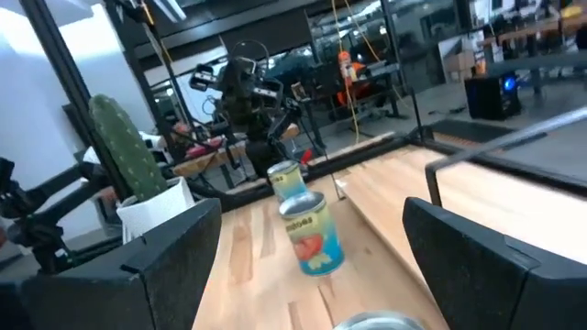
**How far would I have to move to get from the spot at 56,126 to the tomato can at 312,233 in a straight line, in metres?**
2.49

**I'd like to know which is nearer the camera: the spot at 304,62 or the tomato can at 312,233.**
tomato can at 312,233

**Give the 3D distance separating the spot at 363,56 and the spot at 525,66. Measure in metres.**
1.89

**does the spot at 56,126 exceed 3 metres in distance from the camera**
Nope

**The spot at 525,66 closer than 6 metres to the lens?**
Yep

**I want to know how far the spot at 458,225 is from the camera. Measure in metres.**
0.08

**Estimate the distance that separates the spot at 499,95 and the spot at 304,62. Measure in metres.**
2.32

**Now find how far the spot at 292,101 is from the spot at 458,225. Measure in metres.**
0.86

